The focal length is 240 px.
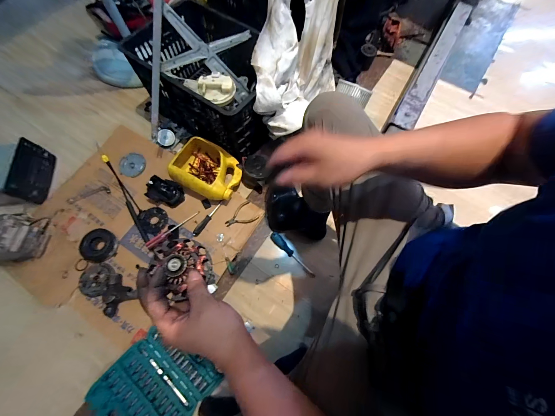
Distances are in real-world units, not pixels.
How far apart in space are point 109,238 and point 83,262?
110mm

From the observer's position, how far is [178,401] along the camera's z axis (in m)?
0.668

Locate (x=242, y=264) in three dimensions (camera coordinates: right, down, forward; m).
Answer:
(-0.118, 0.190, 0.805)

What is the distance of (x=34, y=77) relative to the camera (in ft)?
3.646

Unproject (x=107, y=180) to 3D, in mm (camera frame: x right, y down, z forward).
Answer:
(-646, -104, 909)

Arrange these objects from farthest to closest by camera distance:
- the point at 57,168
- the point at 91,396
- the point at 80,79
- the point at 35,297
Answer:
the point at 80,79 > the point at 57,168 > the point at 35,297 > the point at 91,396

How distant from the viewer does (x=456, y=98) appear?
1.123 meters

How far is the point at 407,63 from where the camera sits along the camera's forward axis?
1215 mm

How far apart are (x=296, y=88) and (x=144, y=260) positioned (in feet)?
2.539

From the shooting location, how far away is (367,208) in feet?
1.565

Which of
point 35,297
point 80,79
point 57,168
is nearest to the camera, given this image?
point 35,297

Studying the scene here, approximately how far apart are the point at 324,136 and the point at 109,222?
88.3cm

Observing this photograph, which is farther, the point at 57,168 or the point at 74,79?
the point at 74,79

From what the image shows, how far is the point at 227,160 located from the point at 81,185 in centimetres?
56.4

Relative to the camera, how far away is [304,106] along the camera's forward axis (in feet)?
2.580

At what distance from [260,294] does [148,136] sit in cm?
77.2

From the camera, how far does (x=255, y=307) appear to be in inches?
29.89

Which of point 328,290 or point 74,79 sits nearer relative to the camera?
point 328,290

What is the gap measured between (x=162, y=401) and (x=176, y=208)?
573 millimetres

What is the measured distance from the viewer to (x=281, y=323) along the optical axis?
74.1 cm

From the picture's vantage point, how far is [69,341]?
0.733 meters

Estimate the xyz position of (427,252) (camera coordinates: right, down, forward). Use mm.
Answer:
(230, 68, 368)

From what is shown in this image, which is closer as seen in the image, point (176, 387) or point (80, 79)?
point (176, 387)
